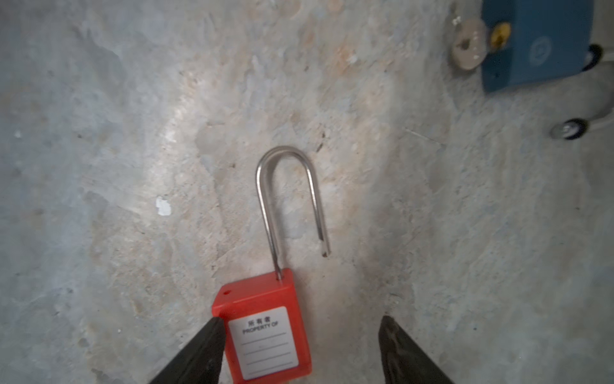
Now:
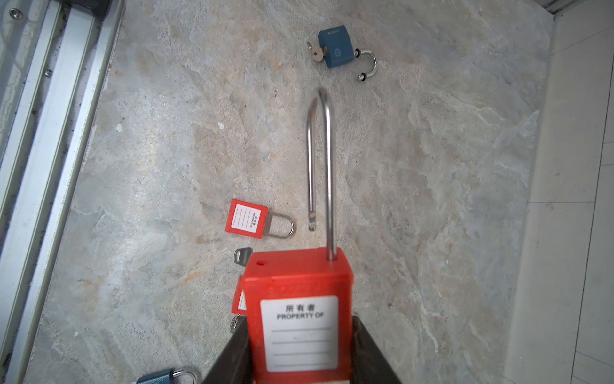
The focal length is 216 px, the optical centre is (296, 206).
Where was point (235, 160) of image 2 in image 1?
[186, 292]
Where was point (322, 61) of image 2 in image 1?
[475, 70]
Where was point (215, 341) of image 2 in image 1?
out of view
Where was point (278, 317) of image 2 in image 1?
moved
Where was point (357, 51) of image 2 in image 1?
[593, 52]
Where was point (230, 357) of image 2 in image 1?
on the gripper
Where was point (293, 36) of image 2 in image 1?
out of view
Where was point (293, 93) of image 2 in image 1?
[369, 147]
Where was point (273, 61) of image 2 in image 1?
[335, 50]
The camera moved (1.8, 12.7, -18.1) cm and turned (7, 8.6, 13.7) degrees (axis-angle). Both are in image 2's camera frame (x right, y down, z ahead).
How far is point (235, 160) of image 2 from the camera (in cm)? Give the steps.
Same point in image 1: (186, 292)
Lens distortion: small
With the camera's turn undone = (186, 292) rotated by (-7, -8.6, -13.7) degrees = (164, 366)
Shift in y = 366 - 160 = 206 px
Pixels from centre = 366 - 206 = 160 px
Depth = (focal length · move down - pixels from centre · move ahead) / shift = (216 · 12.7 - 160 · (-18.1)) / 206 = (2743.2 - (-2896)) / 206 = 5639.2 / 206 = 27.4 cm
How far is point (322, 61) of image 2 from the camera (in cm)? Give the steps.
Same point in image 1: (475, 70)
Lens distortion: small, but non-square pixels can throw off triangulation
Estimated depth ≈ 31.2 cm
